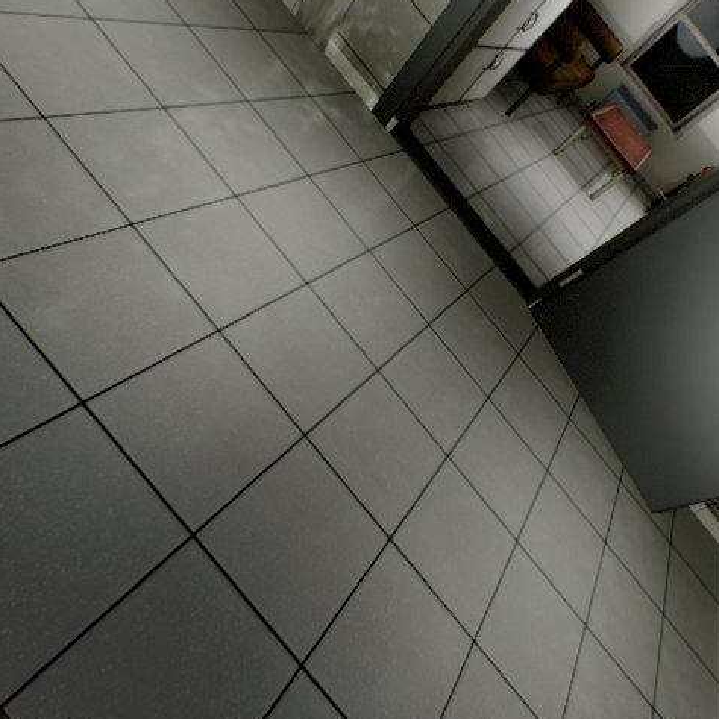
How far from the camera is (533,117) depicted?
519 centimetres

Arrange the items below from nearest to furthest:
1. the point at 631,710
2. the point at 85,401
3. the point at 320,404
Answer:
the point at 85,401
the point at 320,404
the point at 631,710

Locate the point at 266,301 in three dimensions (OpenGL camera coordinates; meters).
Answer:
(-0.37, 0.25, -2.03)

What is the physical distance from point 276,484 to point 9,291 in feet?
3.26

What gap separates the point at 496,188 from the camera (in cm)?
377

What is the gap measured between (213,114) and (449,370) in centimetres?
170

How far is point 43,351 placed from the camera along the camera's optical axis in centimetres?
152

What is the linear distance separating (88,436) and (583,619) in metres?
2.17

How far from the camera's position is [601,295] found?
9.06ft

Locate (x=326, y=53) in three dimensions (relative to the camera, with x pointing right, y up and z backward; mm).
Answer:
(-212, 2070, -3191)

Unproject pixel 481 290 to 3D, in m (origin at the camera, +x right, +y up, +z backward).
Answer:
(0.78, 0.44, -2.97)

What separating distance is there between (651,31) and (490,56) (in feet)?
13.5

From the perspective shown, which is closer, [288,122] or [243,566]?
[243,566]

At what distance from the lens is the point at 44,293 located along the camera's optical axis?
5.22ft

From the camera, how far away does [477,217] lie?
3.31 metres

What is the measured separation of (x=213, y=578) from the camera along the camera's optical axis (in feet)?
4.91

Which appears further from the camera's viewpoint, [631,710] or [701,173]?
[701,173]

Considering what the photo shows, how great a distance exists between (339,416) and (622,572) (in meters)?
1.81

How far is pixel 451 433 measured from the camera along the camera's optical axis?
227cm

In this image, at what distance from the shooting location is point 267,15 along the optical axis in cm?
301

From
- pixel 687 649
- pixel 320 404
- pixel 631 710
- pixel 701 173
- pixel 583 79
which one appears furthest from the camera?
pixel 701 173

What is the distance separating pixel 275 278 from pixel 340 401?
1.96ft

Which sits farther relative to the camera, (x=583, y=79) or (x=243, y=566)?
(x=583, y=79)
